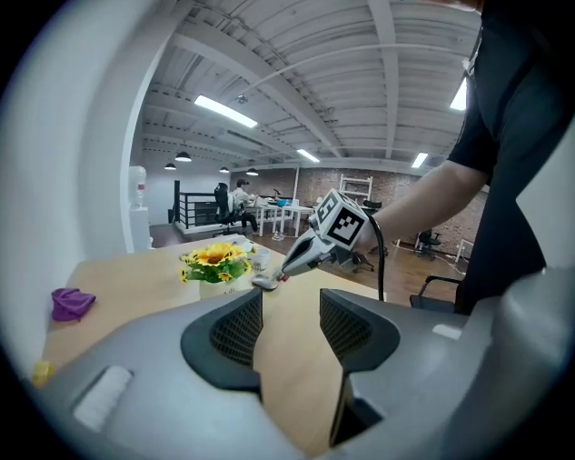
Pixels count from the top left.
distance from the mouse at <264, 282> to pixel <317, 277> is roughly 0.8 feet
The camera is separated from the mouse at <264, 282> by 1.6 feet.
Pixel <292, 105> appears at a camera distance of 6.0 feet.
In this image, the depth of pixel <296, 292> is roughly 1.6 feet.
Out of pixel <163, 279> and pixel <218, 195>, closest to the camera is pixel <163, 279>.
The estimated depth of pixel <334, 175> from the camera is 15.7 feet.
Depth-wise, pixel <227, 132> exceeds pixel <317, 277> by 8.8 feet.
